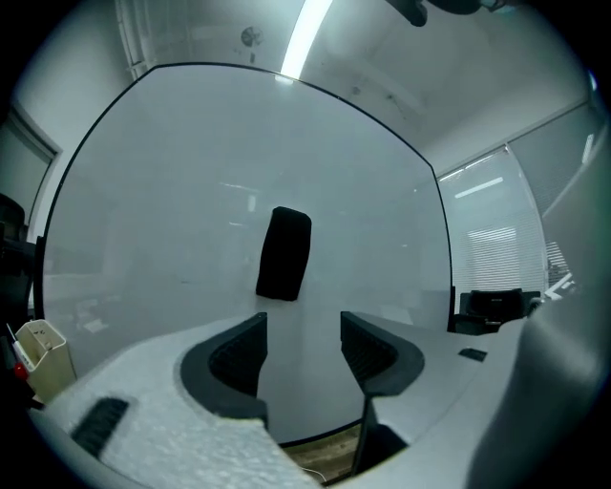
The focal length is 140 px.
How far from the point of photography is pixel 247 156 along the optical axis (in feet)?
0.627

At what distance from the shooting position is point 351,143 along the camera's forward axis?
0.952 ft

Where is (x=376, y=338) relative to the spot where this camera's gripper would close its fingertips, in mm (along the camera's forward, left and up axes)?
(-53, -25, 9)

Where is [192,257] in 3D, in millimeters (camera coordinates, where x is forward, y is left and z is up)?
(146, 136, -16)

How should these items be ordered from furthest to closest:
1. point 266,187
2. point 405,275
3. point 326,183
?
point 405,275 > point 326,183 > point 266,187

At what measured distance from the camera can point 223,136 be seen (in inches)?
7.08

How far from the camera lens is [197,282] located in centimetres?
14.3

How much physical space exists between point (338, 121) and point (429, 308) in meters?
0.556

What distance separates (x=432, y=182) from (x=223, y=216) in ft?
2.444

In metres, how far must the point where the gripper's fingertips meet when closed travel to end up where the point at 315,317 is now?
0.097

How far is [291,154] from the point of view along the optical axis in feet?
0.725

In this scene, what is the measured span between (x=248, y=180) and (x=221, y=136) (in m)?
0.098

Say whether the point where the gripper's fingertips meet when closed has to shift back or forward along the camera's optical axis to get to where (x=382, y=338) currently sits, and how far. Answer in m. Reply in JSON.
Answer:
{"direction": "back", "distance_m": 0.055}

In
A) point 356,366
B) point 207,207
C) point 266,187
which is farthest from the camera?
point 266,187

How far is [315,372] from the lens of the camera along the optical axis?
0.577 feet

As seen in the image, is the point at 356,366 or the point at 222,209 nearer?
the point at 356,366

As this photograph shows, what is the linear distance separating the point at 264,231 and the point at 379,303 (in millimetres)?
237

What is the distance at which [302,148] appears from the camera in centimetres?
23.2

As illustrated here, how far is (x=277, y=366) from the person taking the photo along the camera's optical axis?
0.159 metres

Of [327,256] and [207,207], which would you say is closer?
[207,207]

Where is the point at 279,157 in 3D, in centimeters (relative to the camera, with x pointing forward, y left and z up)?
(21.1, 4.4, 14.1)

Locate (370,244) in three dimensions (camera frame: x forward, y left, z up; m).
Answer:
(0.254, -0.119, -0.002)

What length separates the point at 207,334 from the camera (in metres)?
0.137

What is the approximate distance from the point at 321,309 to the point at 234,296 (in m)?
0.119

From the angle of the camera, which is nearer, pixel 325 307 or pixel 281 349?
pixel 281 349

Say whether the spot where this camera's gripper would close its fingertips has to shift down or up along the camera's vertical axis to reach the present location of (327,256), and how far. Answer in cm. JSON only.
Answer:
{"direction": "up", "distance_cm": 3.4}

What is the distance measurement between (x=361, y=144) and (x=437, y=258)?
419mm
